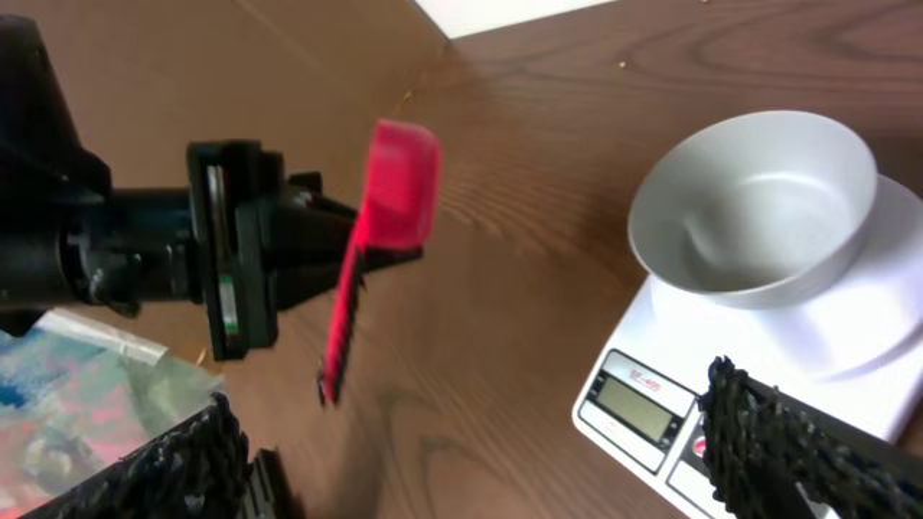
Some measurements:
After going 200 mm forward, am I still short of the white scale at (831, 348)?
A: Yes
B: No
B: No

Can you confirm the white scale at (831, 348) lies to the right of the end effector?
A: No
B: Yes
B: Yes

